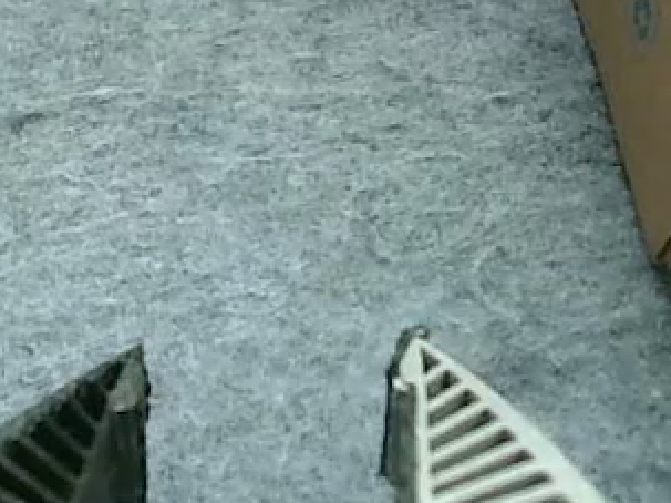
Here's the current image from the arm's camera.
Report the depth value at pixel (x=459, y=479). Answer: 10.5 centimeters.
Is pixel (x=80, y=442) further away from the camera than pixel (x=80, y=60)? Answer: No.
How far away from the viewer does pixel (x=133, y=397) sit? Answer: 11.9 centimeters.
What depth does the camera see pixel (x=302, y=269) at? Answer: 19.1 centimeters.
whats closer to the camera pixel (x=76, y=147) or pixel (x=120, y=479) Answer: Pixel (x=120, y=479).
